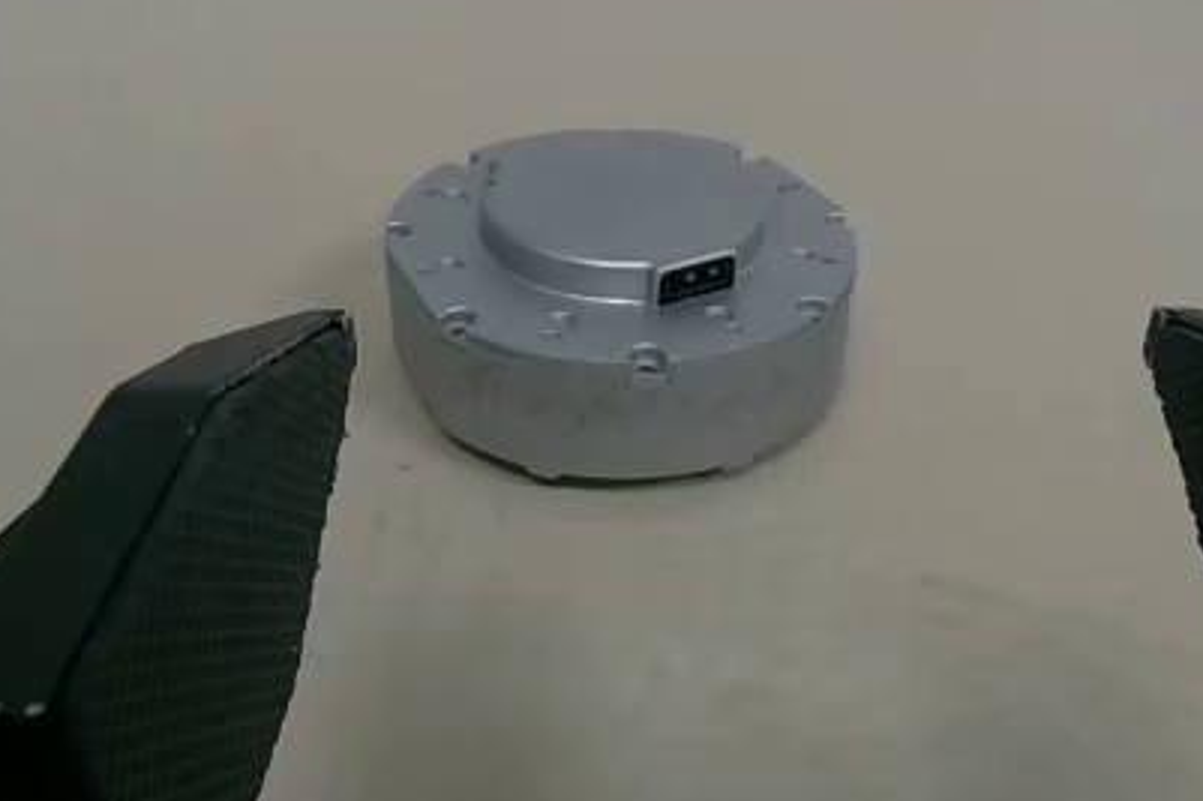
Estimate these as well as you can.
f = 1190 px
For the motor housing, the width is 8.4 centimetres.
